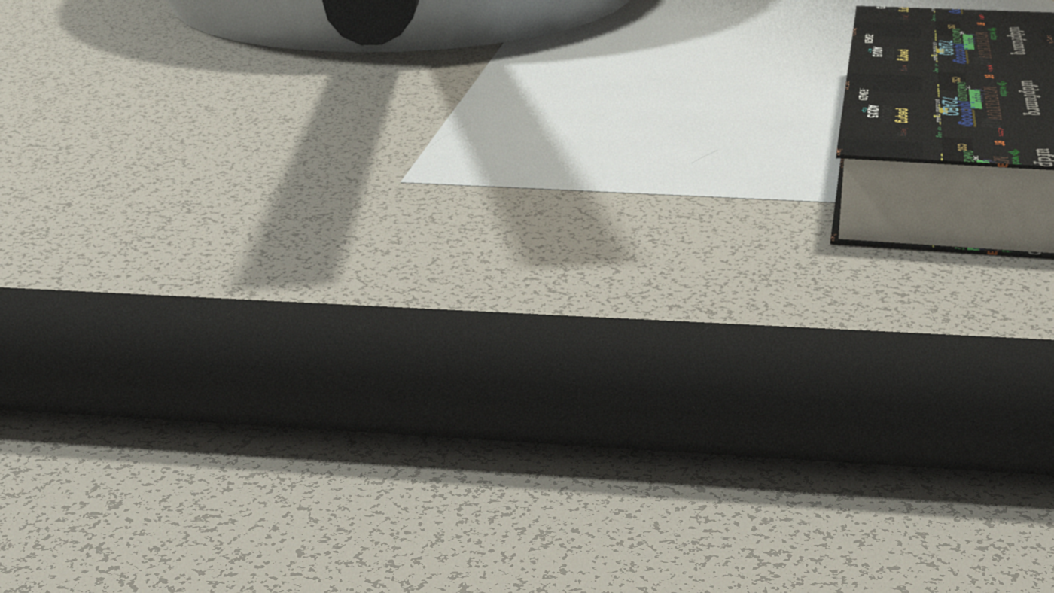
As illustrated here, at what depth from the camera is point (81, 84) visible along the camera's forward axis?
1.713 ft

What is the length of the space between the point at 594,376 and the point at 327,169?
184mm

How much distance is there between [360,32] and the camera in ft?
1.161

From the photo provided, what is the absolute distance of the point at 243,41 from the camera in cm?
56.7

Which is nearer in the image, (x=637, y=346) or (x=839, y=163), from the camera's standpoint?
(x=637, y=346)

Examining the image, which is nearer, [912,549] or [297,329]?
[912,549]

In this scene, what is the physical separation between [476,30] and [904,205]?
22.1cm

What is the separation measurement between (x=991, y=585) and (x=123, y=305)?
168 millimetres

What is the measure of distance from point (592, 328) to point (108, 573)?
0.314 feet

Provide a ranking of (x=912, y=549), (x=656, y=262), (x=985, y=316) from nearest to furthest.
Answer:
(x=912, y=549) < (x=985, y=316) < (x=656, y=262)

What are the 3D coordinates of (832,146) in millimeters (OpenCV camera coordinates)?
(90, -44, 448)

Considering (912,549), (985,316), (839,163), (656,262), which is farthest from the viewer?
(839,163)

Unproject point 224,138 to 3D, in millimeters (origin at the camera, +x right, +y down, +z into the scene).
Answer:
(-93, -48, 466)

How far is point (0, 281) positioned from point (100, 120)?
0.126 meters

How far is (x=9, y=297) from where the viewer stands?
30.0 centimetres

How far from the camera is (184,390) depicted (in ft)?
0.951

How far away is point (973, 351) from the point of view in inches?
10.66

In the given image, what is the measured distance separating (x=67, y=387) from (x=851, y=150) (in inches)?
7.63

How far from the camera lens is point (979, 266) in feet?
1.203

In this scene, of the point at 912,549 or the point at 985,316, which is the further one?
the point at 985,316

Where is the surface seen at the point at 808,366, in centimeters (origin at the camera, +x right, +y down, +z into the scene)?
(5.0, 1.3, 27.2)

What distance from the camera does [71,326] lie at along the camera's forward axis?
0.293m

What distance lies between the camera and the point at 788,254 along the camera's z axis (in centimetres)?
37.6
